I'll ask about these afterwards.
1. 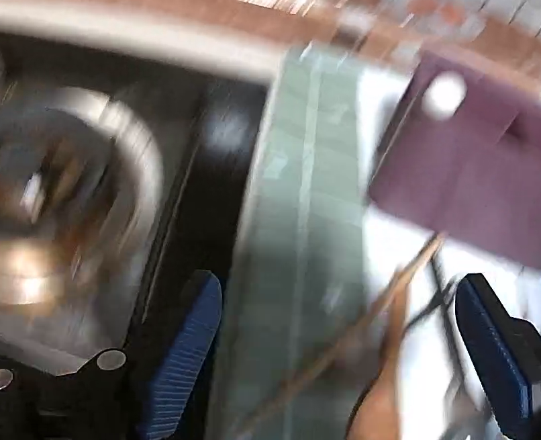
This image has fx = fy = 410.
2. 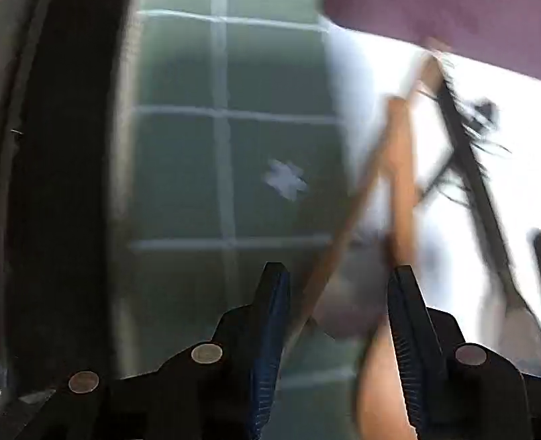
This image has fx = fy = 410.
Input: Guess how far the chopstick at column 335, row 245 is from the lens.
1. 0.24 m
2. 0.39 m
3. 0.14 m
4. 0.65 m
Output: 3
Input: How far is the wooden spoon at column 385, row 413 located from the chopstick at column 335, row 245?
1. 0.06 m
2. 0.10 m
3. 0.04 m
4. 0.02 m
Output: 1
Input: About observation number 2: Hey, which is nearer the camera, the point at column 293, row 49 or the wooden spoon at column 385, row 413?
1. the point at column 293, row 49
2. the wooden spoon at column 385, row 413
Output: 2
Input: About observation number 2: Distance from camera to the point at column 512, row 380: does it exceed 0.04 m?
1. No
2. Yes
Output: 2
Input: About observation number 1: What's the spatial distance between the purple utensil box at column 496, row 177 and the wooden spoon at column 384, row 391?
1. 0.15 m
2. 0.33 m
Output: 1
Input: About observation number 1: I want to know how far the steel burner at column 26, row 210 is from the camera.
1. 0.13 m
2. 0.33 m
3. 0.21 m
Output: 3
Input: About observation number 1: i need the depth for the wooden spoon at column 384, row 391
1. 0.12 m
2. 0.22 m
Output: 2
